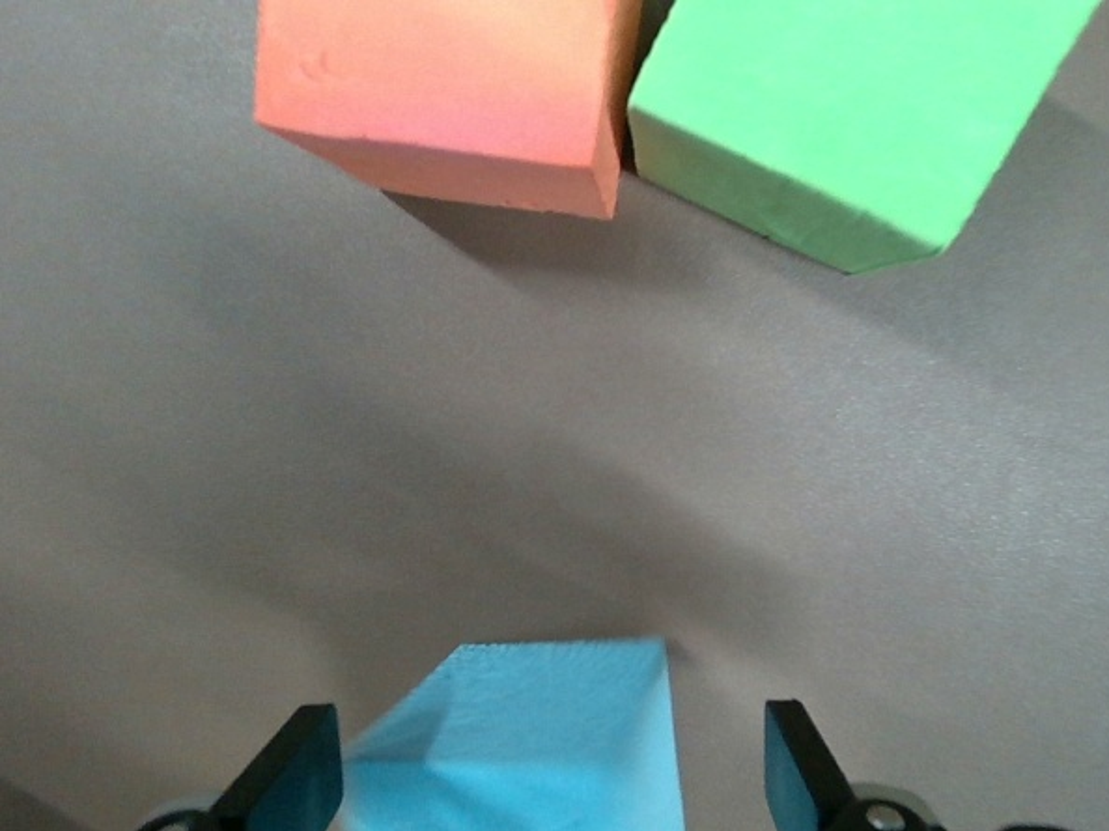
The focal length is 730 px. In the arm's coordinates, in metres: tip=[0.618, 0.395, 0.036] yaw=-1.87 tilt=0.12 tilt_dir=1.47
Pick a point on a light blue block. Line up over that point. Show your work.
Light blue block: at (519, 775)
Spot straight below the gripper: (554, 714)
Error right in the picture ≈ -0.004 m
Error up in the picture ≈ -0.002 m
Picture right, in the arm's axes = (cos(yaw), sin(yaw)) = (cos(-1.87), sin(-1.87)) = (-0.295, -0.956)
Picture up, in the arm's axes = (-sin(yaw), cos(yaw)) = (0.956, -0.295)
Move = error right · picture right + error up · picture up = -0.004 · (-0.295, -0.956) + (-0.002) · (0.956, -0.295) = (-0.001, 0.004) m
Goal = tip + move = (0.618, 0.395) + (-0.001, 0.004) = (0.617, 0.399) m
Distance to move = √((-0.001)² + 0.004²) = 0.004 m
Already lined up (within 0.02 m)? 0.004 < 0.02, so yes
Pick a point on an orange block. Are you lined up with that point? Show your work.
Orange block: at (467, 101)
Spot straight below the gripper: (554, 714)
Error right in the picture ≈ -0.008 m
Error up in the picture ≈ 0.123 m
Picture right, in the arm's axes = (cos(yaw), sin(yaw)) = (cos(-1.87), sin(-1.87)) = (-0.295, -0.956)
Picture up, in the arm's axes = (-sin(yaw), cos(yaw)) = (0.956, -0.295)
Move = error right · picture right + error up · picture up = -0.008 · (-0.295, -0.956) + 0.123 · (0.956, -0.295) = (0.120, -0.029) m
Goal = tip + move = (0.618, 0.395) + (0.120, -0.029) = (0.738, 0.366) m
Distance to move = √(0.120² + (-0.029)²) = 0.123 m
Lined up (within 0.02 m)? 0.123 ≥ 0.02, so no
